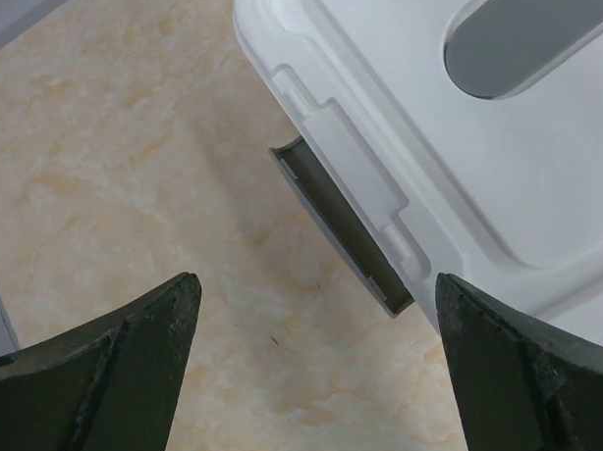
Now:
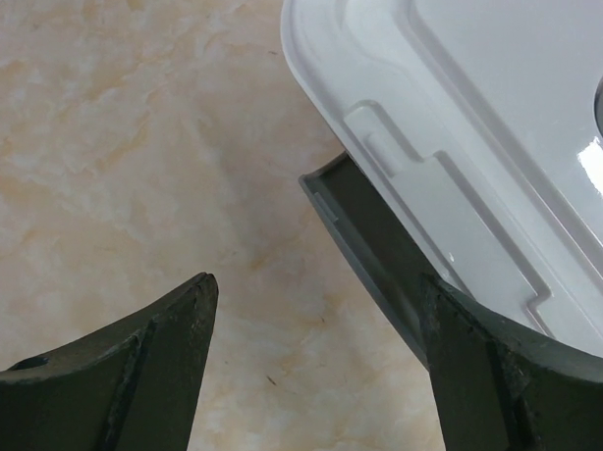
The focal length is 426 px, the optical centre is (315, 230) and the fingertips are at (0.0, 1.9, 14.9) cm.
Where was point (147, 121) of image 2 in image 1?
[173, 123]
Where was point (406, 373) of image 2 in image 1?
[392, 330]
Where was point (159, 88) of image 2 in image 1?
[183, 97]
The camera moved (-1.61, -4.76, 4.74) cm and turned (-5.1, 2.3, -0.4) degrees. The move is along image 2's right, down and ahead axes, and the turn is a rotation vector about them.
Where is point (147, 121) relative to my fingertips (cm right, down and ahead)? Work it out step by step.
Same point in image 1: (173, 123)
Lens distortion: small
Corrected for the turn = (173, 123) rotated by (5.1, -2.3, 0.4) degrees = (150, 79)
Parallax in y = 79 - 121 = -42 px
Pixels from centre = 79 - 230 = -151 px
Depth = (focal length × move down - pixels from centre × move ahead) / parallax = (426 × (-4.76) - (-151) × 4.74) / (-42) = (-2027.76 - (-715.74)) / (-42) = -1312.02 / (-42) = 31.2 cm
Right of the camera ≈ -12.4 cm
Down from the camera ≈ -8.1 cm
From the fingertips = (right, down, depth) - fingertips = (-12.4, -8.1, 31.2) - (0.0, 1.9, 14.9) = (-12.4, -10.0, 16.3) cm
Between the fingers? no
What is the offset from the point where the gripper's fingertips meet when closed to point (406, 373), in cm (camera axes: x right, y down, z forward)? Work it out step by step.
Same point in image 1: (392, 330)
Lens distortion: small
Corrected for the turn = (392, 330) rotated by (5.1, -2.3, 0.4) degrees = (373, 291)
Parallax in y = 291 - 373 = -82 px
Pixels from centre = 291 - 230 = 61 px
Depth = (focal length × move down - pixels from centre × move ahead) / parallax = (426 × (-4.76) - 61 × 4.74) / (-82) = (-2027.76 - 289.14) / (-82) = -2316.9 / (-82) = 28.3 cm
Right of the camera = (x - centre x) × depth / focal length = (406 - 315) × 28.3 / 426 = 6.0 cm
Down from the camera = (y - centre y) × depth / focal length = (373 - 230) × 28.3 / 426 = 9.5 cm
From the fingertips = (right, down, depth) - fingertips = (6.0, 9.5, 28.3) - (0.0, 1.9, 14.9) = (6.0, 7.6, 13.4) cm
Between the fingers? no
